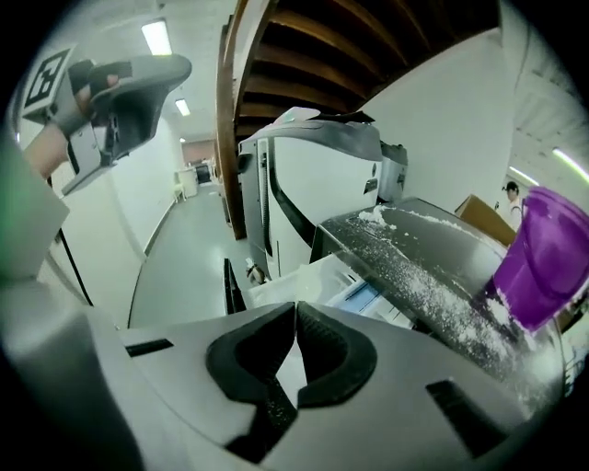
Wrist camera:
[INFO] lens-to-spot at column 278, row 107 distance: 109.0 cm
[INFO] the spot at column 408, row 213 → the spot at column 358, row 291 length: 25.2 cm
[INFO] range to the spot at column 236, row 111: 92.7 cm
